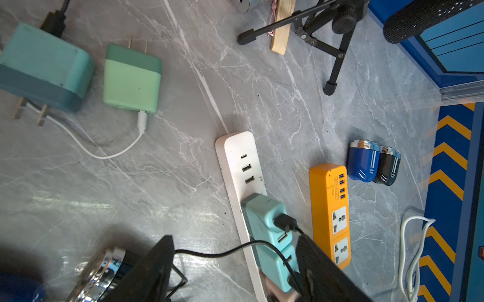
Should you shift left or right to be lined up with the teal charger near [46, 68]?
Answer:
left
Align with the black tripod near [345, 11]: left or right?
Answer:
right
In gripper-forward terms, how far away is the teal charger near [46, 68] from the tips, in m? Just the number.
Answer:
0.071
Advance the TCP 0.06m along its approach direction: would it remain short of the black tripod near [345, 11]?
Answer:
Yes.
